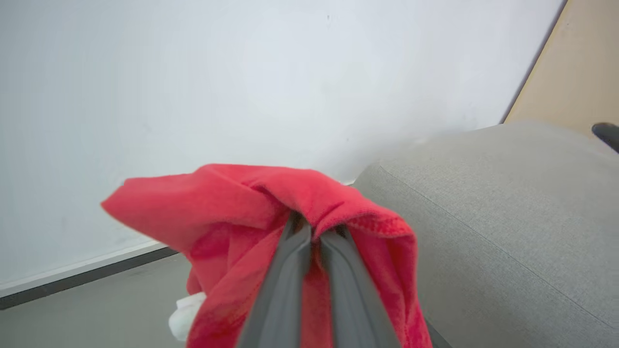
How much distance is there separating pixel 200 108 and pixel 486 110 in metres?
1.442

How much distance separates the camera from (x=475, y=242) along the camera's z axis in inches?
15.72

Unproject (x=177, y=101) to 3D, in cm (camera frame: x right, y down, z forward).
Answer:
(-26.9, -17.2, 47.1)

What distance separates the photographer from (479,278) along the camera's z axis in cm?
38.6

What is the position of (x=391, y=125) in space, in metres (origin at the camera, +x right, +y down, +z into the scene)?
(0.308, -0.226, 0.889)

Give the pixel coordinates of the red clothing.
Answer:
(232, 203)

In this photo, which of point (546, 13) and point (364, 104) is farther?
point (546, 13)

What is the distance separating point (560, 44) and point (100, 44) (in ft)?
5.964

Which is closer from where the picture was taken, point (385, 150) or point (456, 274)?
point (456, 274)

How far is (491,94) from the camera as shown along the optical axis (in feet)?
3.895

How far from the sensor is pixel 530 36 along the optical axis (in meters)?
1.089

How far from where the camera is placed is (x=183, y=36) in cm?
41.8

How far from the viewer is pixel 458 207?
0.438 meters

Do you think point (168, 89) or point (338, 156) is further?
point (338, 156)

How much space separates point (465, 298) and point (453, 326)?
0.246ft

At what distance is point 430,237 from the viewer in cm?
44.8

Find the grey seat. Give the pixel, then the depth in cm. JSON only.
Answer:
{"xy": [507, 194], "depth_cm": 44.5}

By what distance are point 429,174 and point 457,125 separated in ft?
2.854

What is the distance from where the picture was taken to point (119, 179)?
1.592ft
